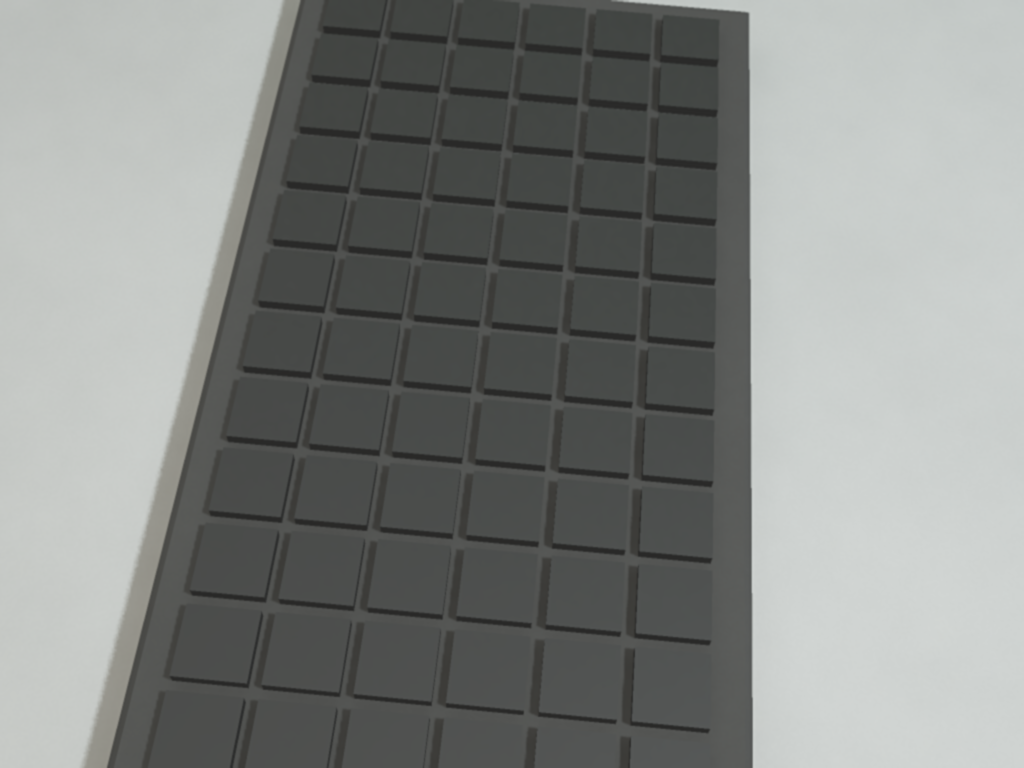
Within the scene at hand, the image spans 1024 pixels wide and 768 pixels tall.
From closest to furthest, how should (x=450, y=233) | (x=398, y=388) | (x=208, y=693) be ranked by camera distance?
(x=208, y=693)
(x=398, y=388)
(x=450, y=233)

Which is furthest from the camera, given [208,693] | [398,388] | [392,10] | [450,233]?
[392,10]

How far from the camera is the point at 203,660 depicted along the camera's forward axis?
277mm

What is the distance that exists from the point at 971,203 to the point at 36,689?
0.27m

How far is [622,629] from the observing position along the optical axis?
0.938 ft

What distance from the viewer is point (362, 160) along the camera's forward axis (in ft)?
1.16

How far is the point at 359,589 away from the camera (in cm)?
28.9

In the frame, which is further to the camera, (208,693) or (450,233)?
(450,233)

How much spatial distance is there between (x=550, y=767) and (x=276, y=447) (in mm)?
96

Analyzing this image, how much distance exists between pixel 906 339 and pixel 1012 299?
1.30 inches

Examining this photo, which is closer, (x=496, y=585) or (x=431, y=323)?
(x=496, y=585)

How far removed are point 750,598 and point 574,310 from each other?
3.22 inches

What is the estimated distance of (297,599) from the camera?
0.933 ft

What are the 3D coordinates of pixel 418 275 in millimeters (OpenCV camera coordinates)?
(-23, -27, 334)

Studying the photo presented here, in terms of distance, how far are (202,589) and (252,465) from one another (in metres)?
0.03

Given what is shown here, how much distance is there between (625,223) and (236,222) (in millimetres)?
104

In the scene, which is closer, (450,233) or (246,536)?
(246,536)

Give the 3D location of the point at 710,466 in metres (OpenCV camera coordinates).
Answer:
(0.045, 0.019, 0.304)

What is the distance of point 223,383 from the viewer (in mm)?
316

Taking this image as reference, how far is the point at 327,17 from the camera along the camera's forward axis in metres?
0.38

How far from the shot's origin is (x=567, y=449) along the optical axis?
30.5 cm

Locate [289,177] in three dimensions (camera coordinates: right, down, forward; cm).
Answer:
(-5.7, -5.3, 34.6)

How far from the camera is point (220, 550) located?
0.951 ft
